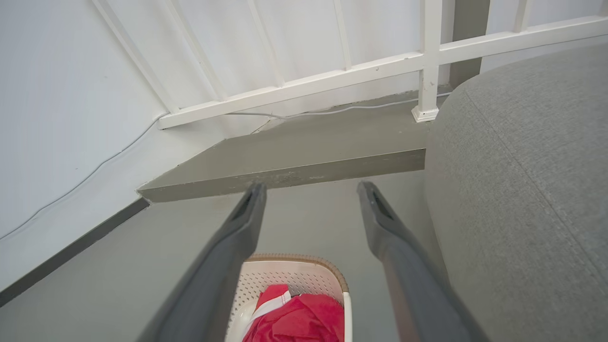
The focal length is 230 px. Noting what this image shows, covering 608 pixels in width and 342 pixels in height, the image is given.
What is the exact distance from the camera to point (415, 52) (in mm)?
579

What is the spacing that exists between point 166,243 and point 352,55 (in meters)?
0.869

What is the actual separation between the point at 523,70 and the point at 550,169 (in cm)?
15.5

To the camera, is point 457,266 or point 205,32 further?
point 205,32

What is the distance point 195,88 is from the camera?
0.818 m

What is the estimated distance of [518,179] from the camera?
191 millimetres

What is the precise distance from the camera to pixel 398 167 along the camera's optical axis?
0.625 meters

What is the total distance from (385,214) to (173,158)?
3.100 ft

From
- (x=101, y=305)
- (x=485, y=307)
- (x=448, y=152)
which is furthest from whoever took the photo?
(x=101, y=305)

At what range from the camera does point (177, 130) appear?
0.840m

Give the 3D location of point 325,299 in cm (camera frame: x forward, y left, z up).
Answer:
(39.2, -3.6, -22.0)

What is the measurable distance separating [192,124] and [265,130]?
0.892 feet

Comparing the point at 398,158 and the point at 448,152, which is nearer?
the point at 448,152

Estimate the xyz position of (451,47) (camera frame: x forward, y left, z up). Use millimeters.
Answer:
(546, -352, 293)

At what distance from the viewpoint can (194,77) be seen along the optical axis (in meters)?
0.804

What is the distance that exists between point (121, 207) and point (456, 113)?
1.034 m

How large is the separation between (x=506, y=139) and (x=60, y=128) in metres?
0.999

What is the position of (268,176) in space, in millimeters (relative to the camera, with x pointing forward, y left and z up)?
(708, 109, -20)

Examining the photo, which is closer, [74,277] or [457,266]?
[457,266]

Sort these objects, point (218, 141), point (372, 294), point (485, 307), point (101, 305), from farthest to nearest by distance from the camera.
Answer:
point (218, 141)
point (101, 305)
point (372, 294)
point (485, 307)

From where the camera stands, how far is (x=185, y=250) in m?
0.659

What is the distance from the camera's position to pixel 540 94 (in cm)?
22.0

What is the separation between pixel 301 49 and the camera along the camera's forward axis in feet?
2.704
